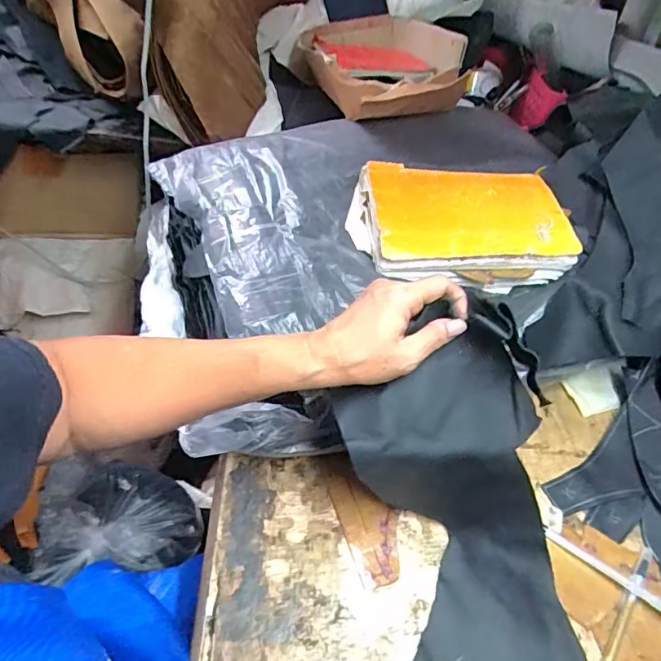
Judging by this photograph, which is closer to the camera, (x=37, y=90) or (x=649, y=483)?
(x=649, y=483)

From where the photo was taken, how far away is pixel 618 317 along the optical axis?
1.653 ft

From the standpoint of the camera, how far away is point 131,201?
114.6 cm

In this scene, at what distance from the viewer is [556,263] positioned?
49.9cm

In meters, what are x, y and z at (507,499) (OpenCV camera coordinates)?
(0.146, 0.139, 0.417)

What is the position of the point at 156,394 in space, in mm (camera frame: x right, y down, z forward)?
(-118, 43, 345)

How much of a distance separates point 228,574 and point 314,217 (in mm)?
347

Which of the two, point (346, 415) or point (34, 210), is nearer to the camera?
point (346, 415)

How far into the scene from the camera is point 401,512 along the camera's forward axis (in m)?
0.459

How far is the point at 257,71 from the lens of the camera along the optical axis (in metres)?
0.756

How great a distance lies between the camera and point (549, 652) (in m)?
0.385

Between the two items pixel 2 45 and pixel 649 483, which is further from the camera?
pixel 2 45

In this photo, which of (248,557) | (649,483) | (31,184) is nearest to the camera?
(248,557)

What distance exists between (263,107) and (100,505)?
0.808m

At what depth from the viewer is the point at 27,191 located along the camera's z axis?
107.6 cm

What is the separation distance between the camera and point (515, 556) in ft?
1.361

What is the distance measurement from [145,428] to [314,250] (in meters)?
0.231

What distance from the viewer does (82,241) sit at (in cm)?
118.1

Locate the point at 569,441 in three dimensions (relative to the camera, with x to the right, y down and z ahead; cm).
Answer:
(25.0, 11.7, 53.2)

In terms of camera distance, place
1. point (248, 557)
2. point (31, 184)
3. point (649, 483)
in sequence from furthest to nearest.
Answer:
point (31, 184)
point (649, 483)
point (248, 557)

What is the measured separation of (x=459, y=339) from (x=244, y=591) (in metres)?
0.262

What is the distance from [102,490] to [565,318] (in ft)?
3.070

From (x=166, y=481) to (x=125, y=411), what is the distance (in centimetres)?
79.6
